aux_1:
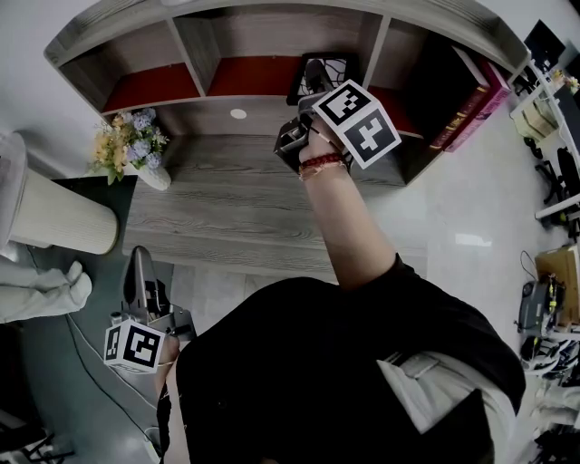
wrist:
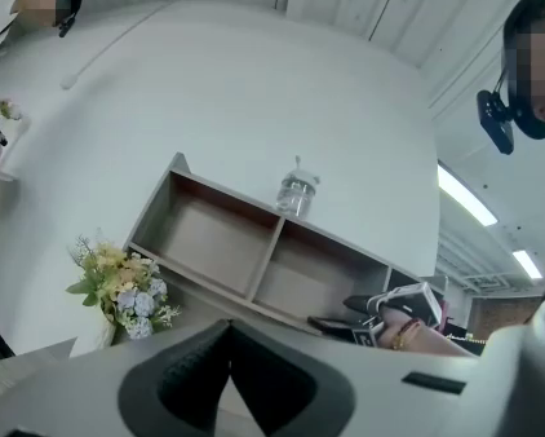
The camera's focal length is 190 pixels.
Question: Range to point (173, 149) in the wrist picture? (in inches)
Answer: 23.4in

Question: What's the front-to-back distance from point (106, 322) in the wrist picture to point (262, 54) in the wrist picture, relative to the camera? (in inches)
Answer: 23.0in

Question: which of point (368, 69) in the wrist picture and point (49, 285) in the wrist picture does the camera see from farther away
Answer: Point (368, 69) in the wrist picture

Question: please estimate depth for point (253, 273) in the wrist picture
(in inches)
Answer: 21.1in

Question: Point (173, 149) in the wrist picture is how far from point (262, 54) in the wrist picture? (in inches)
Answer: 27.8in

